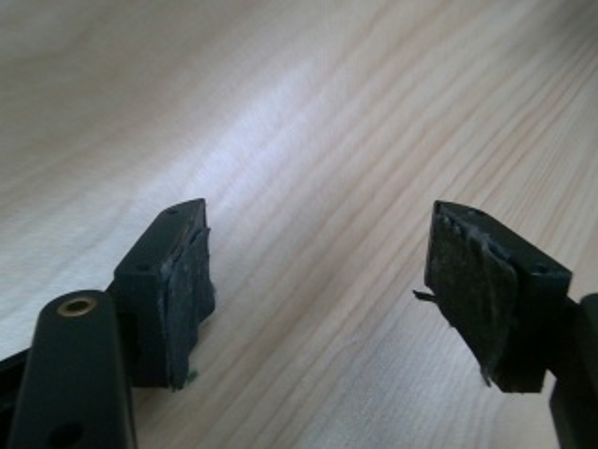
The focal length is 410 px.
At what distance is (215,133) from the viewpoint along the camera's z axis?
4.83 inches

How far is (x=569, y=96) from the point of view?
17.8 centimetres

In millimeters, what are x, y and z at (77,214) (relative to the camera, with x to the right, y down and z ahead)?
(-59, -3, 104)

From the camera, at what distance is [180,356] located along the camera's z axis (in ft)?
0.242

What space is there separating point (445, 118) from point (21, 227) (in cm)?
14.1

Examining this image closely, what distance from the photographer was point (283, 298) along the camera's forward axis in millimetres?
114

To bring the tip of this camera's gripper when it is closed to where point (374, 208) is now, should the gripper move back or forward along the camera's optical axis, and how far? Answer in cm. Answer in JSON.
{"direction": "forward", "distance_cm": 2.0}

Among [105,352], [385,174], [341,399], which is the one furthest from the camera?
[385,174]

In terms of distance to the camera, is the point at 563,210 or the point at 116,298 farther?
the point at 563,210

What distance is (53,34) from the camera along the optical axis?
0.116m

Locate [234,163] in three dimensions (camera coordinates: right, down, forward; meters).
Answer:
(-0.020, -0.018, 0.122)

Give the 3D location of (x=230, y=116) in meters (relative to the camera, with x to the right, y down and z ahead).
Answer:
(-0.022, -0.034, 0.126)

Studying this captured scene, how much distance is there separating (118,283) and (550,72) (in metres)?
0.194

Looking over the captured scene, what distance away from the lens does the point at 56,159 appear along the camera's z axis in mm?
106

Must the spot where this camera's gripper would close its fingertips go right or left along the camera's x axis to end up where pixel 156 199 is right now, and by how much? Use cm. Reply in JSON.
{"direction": "left", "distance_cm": 4.4}

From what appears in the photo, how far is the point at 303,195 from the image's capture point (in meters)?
0.126

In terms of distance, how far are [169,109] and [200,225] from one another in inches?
1.96

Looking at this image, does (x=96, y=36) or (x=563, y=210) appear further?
(x=563, y=210)

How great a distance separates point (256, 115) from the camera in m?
0.129

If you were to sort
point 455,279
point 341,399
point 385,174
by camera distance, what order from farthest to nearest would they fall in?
point 385,174, point 341,399, point 455,279

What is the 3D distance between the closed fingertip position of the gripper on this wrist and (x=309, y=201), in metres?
0.017

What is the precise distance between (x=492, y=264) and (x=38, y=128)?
116mm

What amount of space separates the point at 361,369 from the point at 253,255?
0.145 feet

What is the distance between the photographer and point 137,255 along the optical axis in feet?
0.228

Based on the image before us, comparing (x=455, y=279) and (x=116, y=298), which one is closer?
(x=116, y=298)

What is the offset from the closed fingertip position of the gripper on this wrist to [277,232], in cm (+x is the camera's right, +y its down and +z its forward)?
(-1.1, 0.0, 0.8)

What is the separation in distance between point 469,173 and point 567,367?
93 mm
